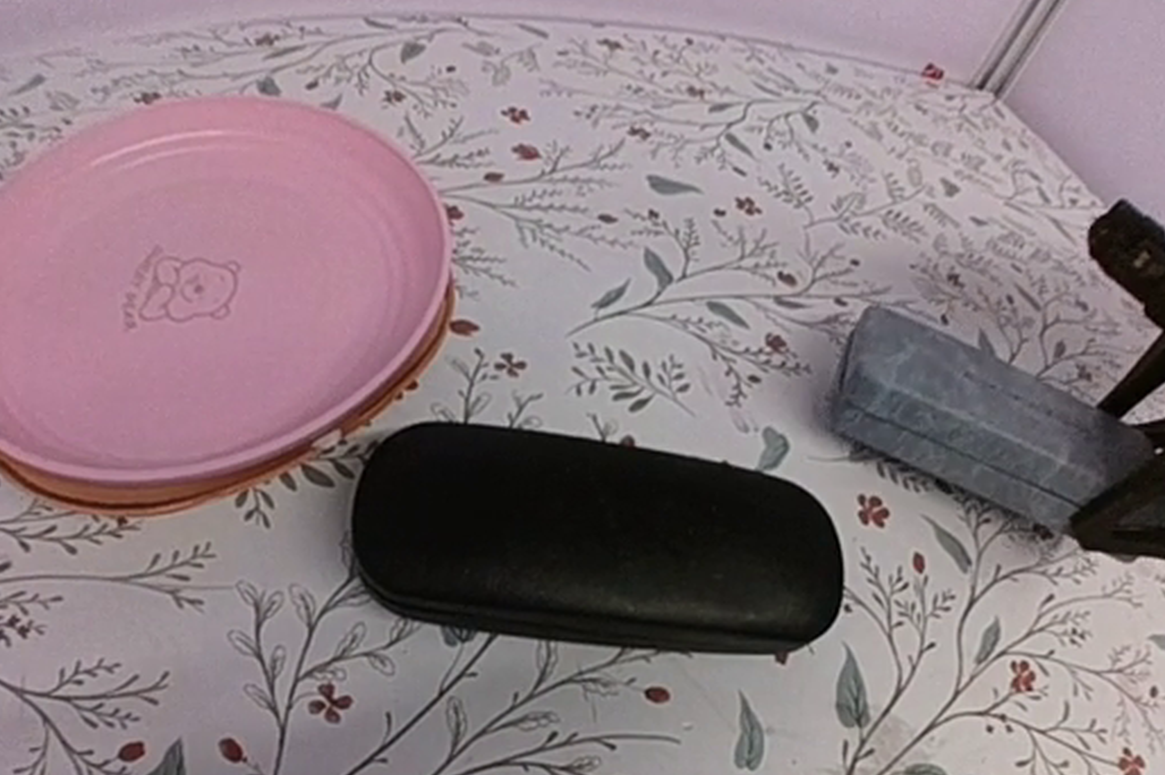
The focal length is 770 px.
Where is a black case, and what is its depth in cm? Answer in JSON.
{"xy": [499, 531], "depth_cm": 21.9}
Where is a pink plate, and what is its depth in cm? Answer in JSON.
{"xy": [211, 273], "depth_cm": 25.0}
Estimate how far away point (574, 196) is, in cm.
36.8
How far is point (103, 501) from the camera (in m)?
0.189
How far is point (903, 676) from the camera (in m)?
0.276
